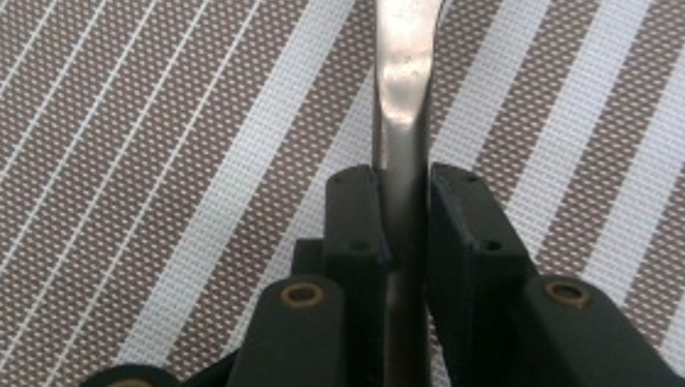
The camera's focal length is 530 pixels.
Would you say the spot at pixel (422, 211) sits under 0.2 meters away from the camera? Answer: yes
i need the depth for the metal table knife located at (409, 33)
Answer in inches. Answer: Depth: 3.7 inches.
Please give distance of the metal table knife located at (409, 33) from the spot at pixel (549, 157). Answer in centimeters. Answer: Somewhere around 5.7 centimeters.
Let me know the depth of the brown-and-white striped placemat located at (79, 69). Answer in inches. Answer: About 5.6 inches.
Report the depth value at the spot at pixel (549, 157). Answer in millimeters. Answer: Estimated at 131 millimeters.
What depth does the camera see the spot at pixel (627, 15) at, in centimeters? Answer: Somewhere near 13.4 centimeters.
